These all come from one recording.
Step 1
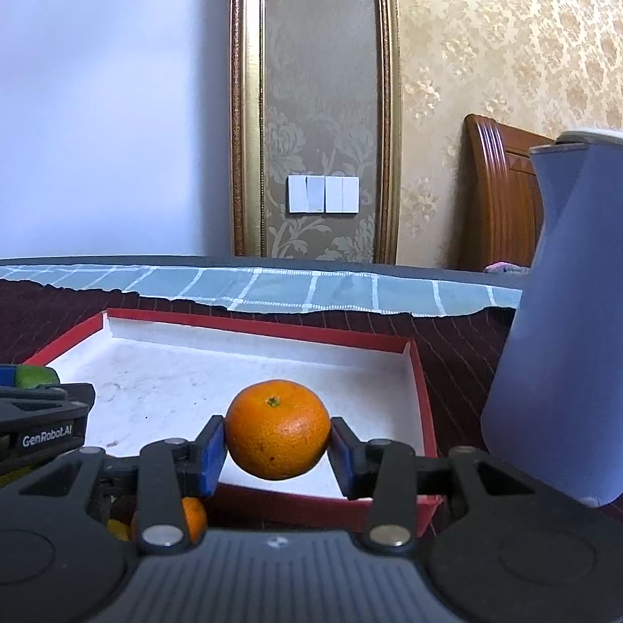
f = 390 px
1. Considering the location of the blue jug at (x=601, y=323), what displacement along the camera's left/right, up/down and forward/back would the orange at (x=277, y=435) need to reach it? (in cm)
right 17.8 cm, up 3.7 cm, forward 3.8 cm
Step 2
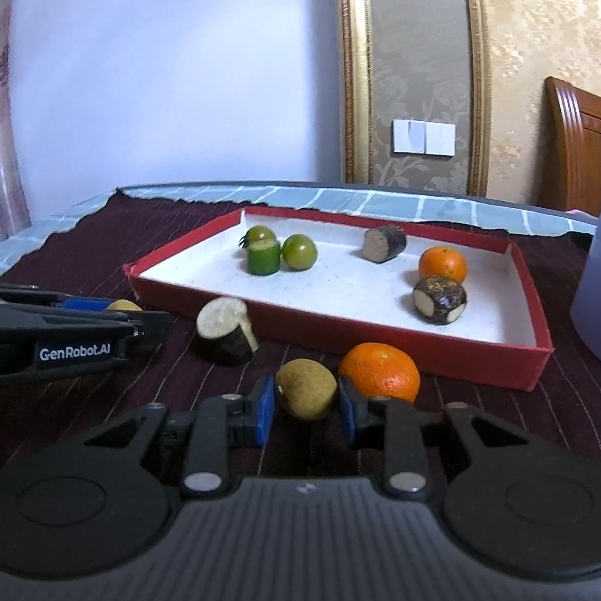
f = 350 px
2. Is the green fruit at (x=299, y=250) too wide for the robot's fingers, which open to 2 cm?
yes
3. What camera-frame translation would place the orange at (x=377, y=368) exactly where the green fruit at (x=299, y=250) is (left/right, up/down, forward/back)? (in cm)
left 4.2 cm, up 7.9 cm, forward 15.3 cm
